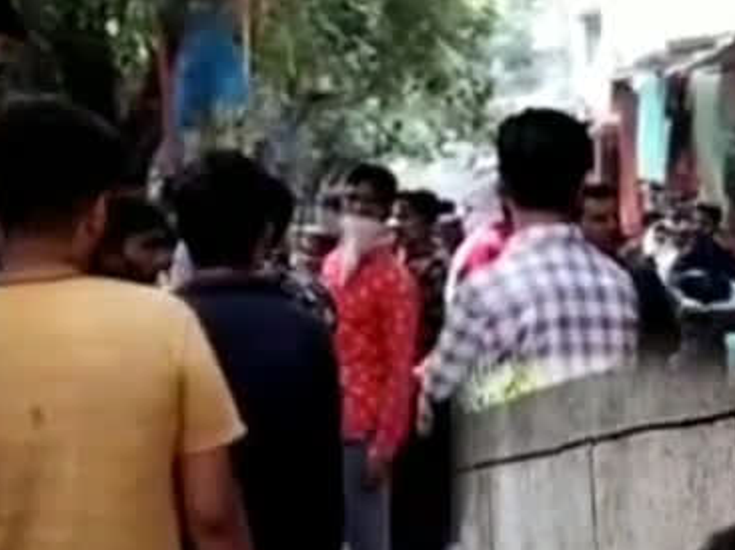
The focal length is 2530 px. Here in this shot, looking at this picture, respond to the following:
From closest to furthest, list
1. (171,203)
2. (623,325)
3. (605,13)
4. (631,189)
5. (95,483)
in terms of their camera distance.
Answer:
1. (95,483)
2. (623,325)
3. (171,203)
4. (631,189)
5. (605,13)

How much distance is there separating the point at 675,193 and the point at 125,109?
5.56m

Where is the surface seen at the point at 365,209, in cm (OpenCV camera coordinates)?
(-1, -23, 888)

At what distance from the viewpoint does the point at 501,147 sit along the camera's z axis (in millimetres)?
5142

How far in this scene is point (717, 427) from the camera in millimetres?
5115

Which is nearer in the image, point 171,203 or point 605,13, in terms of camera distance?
point 171,203

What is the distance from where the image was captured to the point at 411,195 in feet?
39.5

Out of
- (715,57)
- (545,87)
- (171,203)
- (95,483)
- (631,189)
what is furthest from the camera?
(545,87)

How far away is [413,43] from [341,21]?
2.59 m

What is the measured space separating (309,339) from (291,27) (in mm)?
23761

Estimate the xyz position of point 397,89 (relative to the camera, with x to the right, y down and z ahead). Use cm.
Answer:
(45, -278, 3779)

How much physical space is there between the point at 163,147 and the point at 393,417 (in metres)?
14.4

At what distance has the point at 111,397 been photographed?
4.00 meters

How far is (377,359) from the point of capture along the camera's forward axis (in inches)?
344

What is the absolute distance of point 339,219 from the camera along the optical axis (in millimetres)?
9547

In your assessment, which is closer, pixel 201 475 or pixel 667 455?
pixel 201 475

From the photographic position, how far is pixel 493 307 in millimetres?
5281

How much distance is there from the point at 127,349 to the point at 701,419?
1.65 meters

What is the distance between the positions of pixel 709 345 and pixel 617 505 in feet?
2.39

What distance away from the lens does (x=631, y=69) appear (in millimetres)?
29413

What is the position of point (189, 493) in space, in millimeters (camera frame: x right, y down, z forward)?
(-290, 355, 4112)

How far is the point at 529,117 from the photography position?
5.18m

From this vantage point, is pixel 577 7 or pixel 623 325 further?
pixel 577 7
